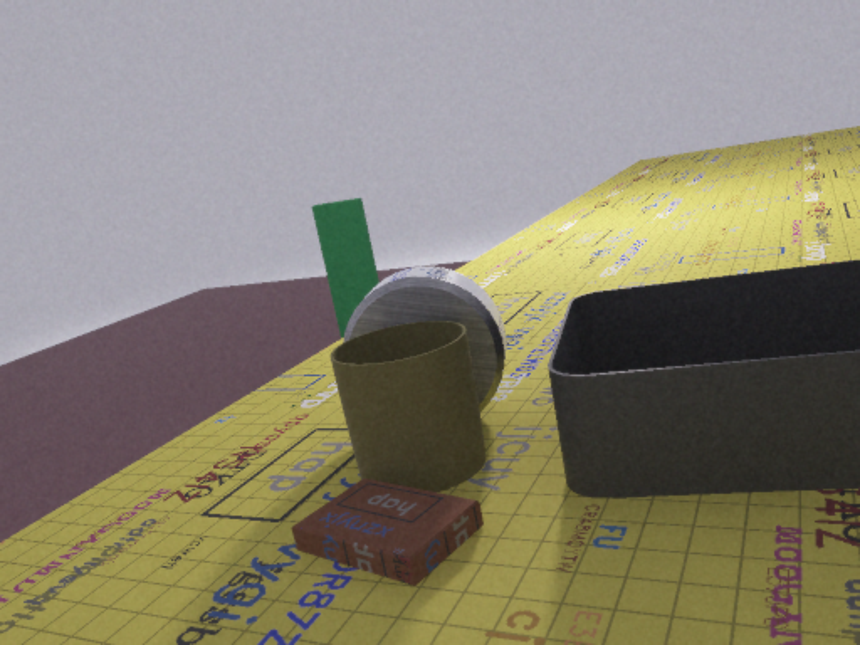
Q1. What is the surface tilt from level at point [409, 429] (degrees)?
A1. Roughly 89°.

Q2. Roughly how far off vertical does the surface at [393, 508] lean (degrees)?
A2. Roughly 90°.

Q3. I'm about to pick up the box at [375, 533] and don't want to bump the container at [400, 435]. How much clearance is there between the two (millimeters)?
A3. Roughly 5 millimeters.

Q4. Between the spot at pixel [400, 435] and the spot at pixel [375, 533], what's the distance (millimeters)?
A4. Roughly 51 millimeters.

